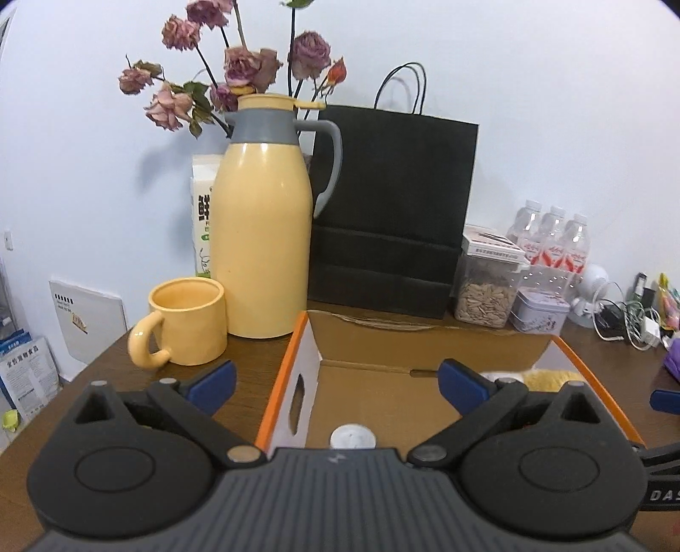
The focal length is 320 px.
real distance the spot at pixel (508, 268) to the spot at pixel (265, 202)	37.4 centimeters.
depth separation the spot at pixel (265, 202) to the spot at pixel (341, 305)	18.6 centimeters.
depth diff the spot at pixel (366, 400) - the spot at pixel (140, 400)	24.6 centimeters.
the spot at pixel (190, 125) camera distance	40.3 centimeters.
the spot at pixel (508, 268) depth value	45.3 centimeters.
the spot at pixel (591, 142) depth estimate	46.9 centimeters.
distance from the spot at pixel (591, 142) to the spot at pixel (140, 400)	79.7 centimeters.
